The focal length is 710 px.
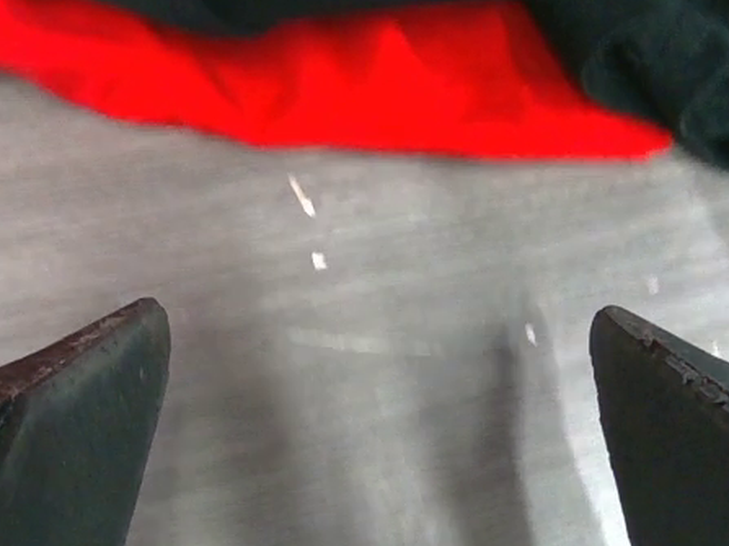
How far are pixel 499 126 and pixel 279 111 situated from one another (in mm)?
56

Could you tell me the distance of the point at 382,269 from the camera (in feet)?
0.578

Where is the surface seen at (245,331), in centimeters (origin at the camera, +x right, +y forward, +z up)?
(-2.8, 16.8, -1.4)

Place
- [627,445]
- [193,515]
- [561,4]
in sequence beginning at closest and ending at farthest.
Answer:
[627,445] < [193,515] < [561,4]

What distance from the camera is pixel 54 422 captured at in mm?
102

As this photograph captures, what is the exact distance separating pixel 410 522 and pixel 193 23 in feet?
0.393

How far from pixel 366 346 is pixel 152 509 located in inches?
2.30

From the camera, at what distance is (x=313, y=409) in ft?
0.539

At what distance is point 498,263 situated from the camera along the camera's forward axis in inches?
7.06

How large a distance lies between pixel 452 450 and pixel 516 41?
0.108 m

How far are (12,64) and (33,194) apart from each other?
0.031 m

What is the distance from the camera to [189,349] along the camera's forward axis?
16.6 cm

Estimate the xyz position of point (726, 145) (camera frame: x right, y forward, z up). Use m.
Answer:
(0.099, 0.187, 0.035)

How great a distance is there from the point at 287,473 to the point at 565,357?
0.072 m

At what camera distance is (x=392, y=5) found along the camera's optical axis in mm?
167

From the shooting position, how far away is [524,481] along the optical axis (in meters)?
0.163

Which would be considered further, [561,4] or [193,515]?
[561,4]

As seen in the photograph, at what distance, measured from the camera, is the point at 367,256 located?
0.177 m

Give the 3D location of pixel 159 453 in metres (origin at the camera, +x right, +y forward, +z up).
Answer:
(-0.045, 0.159, -0.040)

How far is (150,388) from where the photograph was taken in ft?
0.463

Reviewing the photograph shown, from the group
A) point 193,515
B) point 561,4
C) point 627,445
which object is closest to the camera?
point 627,445

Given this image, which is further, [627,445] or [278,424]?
[278,424]
